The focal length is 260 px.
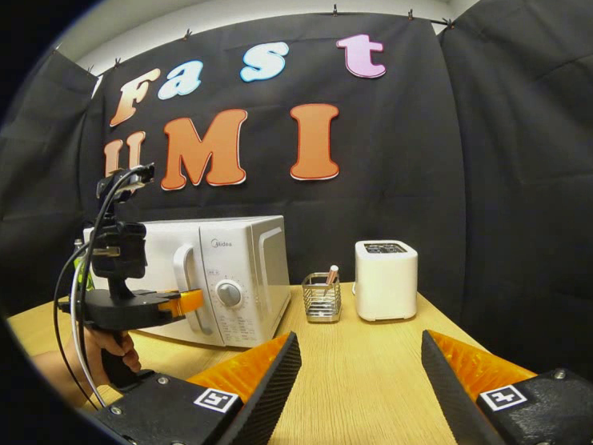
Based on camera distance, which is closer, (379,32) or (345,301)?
(345,301)

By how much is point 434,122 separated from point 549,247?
0.594 m

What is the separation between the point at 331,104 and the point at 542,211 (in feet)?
2.435

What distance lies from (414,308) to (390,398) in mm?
247

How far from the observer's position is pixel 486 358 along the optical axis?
3.17 inches

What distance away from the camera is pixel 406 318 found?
17.63 inches

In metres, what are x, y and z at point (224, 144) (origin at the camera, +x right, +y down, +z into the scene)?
(-0.261, -0.297, 0.818)

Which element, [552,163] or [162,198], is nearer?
[552,163]

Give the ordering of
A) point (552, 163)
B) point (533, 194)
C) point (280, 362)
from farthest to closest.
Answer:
point (533, 194) > point (552, 163) > point (280, 362)

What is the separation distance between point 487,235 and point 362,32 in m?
1.004

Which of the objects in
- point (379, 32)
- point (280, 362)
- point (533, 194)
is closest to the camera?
point (280, 362)

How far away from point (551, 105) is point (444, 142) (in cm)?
41.2

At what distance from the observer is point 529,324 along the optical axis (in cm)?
40.5

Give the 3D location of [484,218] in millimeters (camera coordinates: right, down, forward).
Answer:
(560, -16, 612)

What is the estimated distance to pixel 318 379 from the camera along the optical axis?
0.993 feet

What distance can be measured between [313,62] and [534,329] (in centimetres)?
121.1

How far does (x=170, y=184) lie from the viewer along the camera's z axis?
85.6 centimetres

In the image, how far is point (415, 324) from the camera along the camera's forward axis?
41.7 cm

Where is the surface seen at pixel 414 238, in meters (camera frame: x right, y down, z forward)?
(0.373, 0.058, 0.747)

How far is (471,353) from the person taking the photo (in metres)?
0.090

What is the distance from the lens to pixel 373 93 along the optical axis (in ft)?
2.434

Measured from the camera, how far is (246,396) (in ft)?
0.272

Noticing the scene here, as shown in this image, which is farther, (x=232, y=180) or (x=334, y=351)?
(x=232, y=180)
